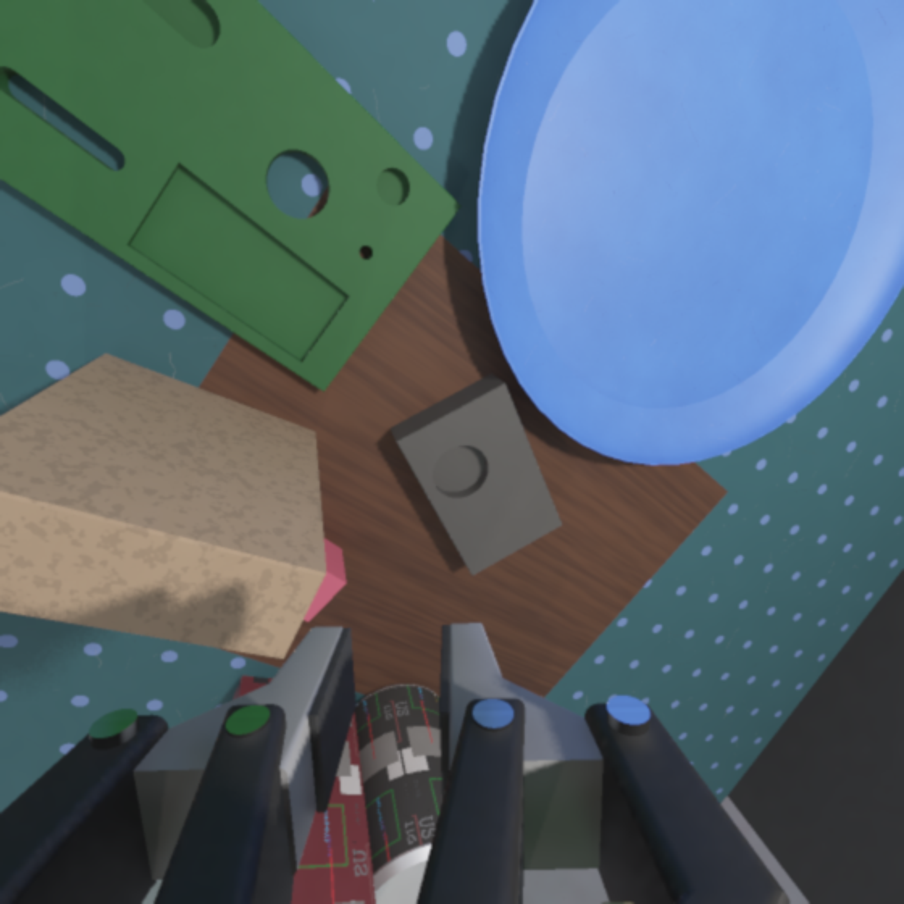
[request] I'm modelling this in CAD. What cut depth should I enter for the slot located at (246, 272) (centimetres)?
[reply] 0.5 cm
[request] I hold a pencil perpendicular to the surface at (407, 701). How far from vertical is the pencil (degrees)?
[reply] 90°
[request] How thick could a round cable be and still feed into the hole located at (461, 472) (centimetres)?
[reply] 3.2 cm
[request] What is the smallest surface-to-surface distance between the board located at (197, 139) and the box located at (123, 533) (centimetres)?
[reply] 2.4 cm
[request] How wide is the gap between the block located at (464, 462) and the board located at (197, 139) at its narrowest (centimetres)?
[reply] 4.2 cm
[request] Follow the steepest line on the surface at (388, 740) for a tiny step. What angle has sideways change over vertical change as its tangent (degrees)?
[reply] 0°
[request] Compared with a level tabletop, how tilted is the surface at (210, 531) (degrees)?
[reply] 90°
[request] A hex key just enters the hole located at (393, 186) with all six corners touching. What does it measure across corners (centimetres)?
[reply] 1.5 cm
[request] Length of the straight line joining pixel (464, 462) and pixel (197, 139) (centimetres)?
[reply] 18.7 cm
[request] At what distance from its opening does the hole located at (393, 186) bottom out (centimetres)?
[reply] 0.6 cm
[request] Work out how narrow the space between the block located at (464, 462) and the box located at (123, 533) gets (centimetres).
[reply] 4.0 cm
